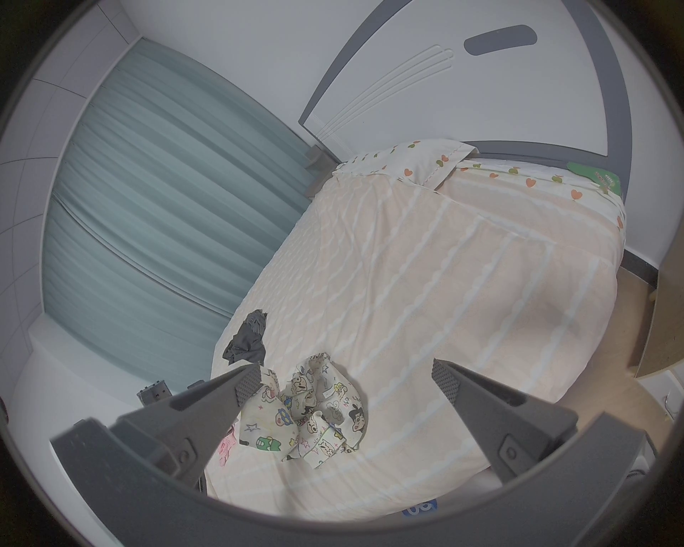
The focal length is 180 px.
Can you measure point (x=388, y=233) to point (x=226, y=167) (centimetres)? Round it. 149
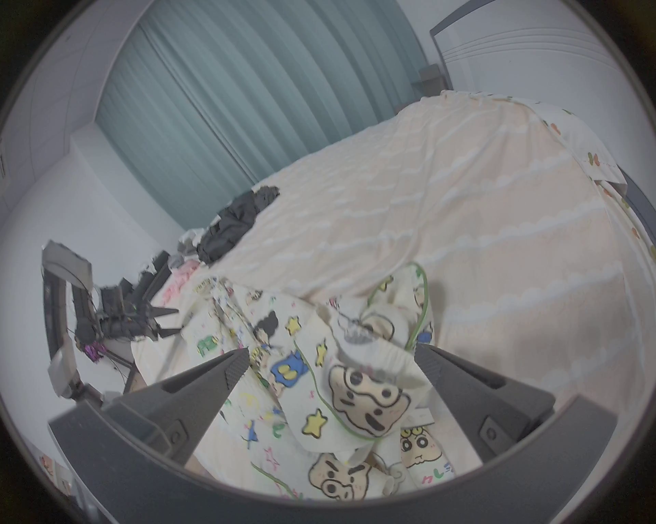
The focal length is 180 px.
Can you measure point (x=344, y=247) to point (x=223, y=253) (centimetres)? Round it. 49
